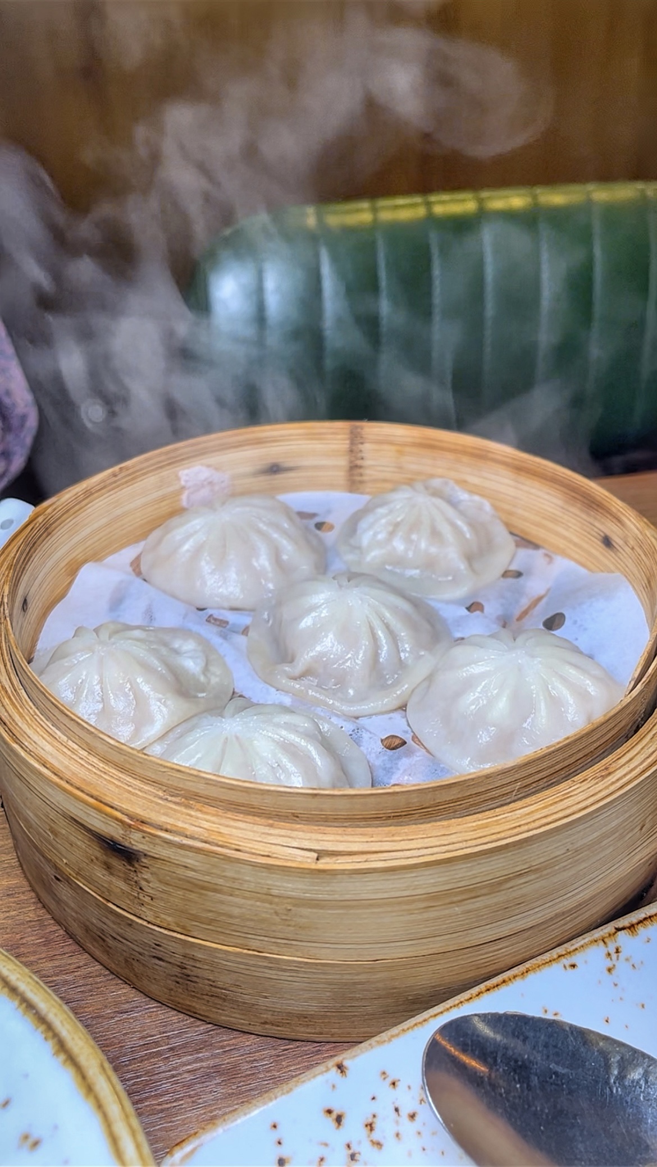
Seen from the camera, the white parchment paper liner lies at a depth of 0.373 metres.
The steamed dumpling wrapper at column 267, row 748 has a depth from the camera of 0.299 metres.
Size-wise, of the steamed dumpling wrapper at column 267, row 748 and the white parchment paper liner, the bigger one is the white parchment paper liner.
